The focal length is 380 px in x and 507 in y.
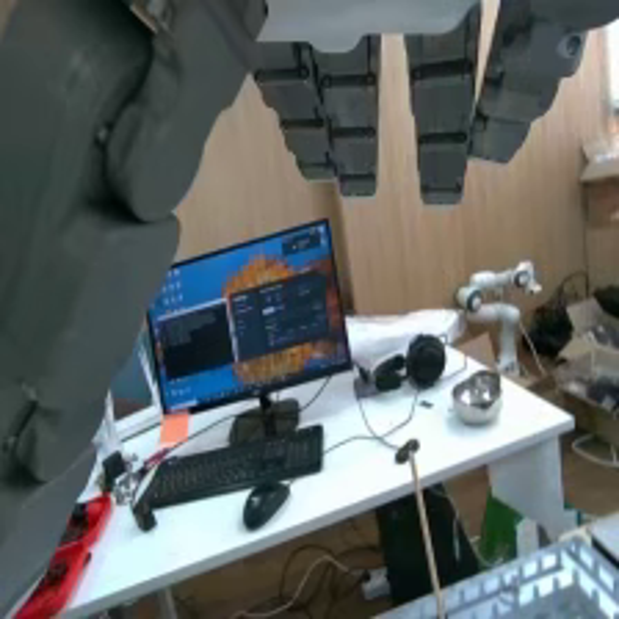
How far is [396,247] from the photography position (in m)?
2.595

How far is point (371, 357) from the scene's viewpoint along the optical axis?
115.0cm

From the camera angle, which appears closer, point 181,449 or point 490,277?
point 181,449

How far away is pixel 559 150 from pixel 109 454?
10.596ft

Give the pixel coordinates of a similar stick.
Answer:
(426, 526)

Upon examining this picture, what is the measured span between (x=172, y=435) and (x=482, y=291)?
7.180ft

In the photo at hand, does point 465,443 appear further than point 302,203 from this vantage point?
No

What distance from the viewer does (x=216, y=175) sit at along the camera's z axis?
103.75 inches

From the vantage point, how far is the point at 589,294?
9.859 feet

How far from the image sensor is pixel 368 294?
8.527 ft

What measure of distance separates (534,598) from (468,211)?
8.556ft

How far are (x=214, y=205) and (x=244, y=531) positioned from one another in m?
2.188

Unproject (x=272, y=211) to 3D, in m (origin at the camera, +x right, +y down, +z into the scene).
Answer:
(-0.296, -0.521, 2.712)

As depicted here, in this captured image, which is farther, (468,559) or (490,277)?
(490,277)

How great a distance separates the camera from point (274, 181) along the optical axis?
2.693 meters

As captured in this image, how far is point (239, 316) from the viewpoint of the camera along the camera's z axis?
1.057 meters

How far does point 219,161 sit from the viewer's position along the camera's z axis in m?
2.630

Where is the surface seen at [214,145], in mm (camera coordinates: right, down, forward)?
(-689, -851, 2615)
